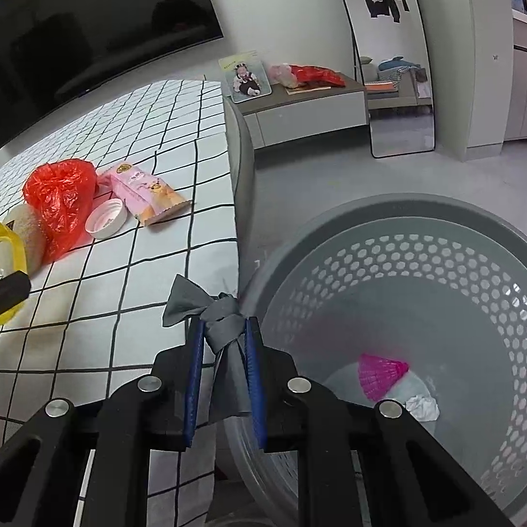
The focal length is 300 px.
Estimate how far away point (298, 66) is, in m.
1.168
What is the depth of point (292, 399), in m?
0.073
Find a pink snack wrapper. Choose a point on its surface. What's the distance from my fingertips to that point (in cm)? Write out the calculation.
Where the fingertips would meet: at (225, 341), depth ≈ 12.9 cm
Pink snack wrapper: at (149, 199), depth ≈ 21.9 cm
Forward = object depth - fingertip depth = 21.9 - 12.9 = 9.0 cm
Right of the fingertips ≈ -5.7 cm
Down from the fingertips ≈ -8.2 cm
Total distance = sqrt(forward^2 + right^2 + down^2) = sqrt(9.0^2 + (-5.7)^2 + (-8.2)^2) = 13.4 cm
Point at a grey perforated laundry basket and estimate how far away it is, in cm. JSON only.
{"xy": [429, 282], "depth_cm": 24.0}
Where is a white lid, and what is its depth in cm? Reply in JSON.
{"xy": [106, 219], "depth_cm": 25.1}
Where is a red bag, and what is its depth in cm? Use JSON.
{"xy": [61, 190], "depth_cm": 22.7}
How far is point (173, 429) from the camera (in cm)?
6.6
